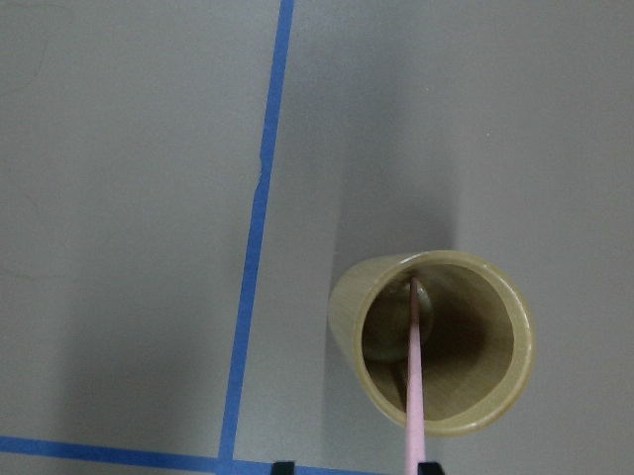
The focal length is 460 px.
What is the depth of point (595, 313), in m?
0.341
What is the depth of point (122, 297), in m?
0.318
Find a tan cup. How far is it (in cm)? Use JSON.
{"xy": [496, 353], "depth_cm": 22.4}
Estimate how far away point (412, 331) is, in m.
0.260
